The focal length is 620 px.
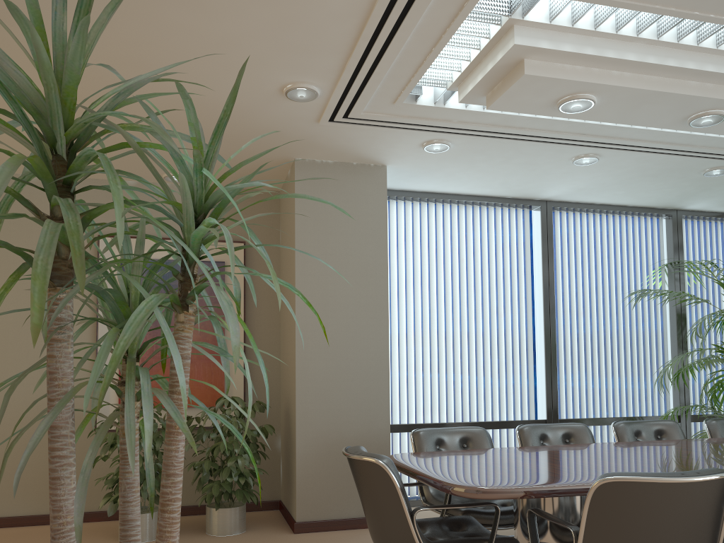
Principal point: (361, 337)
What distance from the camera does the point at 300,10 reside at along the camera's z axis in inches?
121

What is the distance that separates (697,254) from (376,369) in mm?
4290

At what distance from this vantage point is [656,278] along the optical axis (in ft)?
22.6

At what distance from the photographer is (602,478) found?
2.39 m

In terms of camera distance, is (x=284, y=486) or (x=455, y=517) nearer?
(x=455, y=517)

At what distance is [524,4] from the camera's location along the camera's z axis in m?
3.15

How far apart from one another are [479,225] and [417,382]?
175cm

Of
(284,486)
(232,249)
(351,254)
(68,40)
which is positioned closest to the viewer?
(232,249)

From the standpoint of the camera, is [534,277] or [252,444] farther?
[534,277]

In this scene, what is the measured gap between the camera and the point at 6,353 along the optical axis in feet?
17.5

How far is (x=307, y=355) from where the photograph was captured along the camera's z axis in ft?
16.6

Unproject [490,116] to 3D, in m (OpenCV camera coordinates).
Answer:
(0.89, -1.54, 4.35)

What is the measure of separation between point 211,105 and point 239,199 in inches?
122

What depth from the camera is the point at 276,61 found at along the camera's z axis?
357 centimetres

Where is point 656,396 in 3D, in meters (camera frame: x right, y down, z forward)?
(3.21, 0.64, 6.80)

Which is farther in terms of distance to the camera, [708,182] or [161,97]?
[708,182]

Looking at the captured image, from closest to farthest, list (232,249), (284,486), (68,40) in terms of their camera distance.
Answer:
(232,249) → (68,40) → (284,486)

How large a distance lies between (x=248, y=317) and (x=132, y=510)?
185 inches

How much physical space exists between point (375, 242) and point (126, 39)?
2508mm

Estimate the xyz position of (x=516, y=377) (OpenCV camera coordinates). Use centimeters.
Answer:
(158, 40, 637)

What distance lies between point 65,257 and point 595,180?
18.3ft

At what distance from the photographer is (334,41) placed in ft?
11.0

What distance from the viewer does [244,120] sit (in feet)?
14.4
